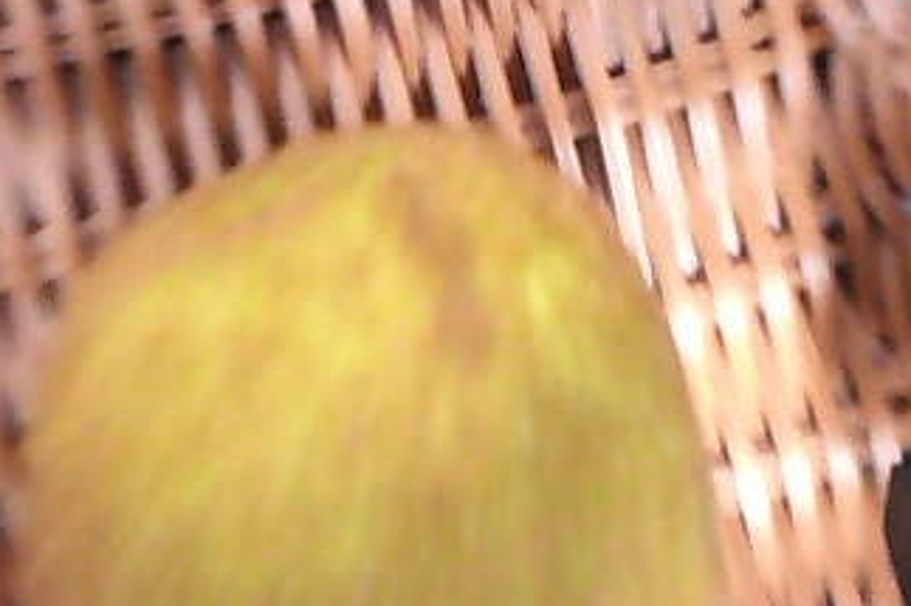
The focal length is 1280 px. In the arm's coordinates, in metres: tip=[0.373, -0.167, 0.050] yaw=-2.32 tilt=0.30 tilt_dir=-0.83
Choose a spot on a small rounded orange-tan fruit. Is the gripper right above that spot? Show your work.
Small rounded orange-tan fruit: pixel (387, 503)
Going straight down, the gripper lands at: (429, 499)
Offset right in the picture ≈ -0.005 m
Offset up in the picture ≈ 0.009 m
Picture right, in the arm's axes = (cos(yaw), sin(yaw)) = (cos(-2.32), sin(-2.32)) = (-0.681, -0.732)
Picture up, in the arm's axes = (-sin(yaw), cos(yaw)) = (0.732, -0.681)
Move = offset right · picture right + offset up · picture up = -0.005 · (-0.681, -0.732) + 0.009 · (0.732, -0.681) = (0.010, -0.002) m
Target = tip + move = (0.373, -0.167) + (0.010, -0.002) = (0.383, -0.169) m
Distance to move = √(0.010² + (-0.002)²) = 0.010 m
Lined up (within 0.02 m)? 0.010 < 0.02, so yes
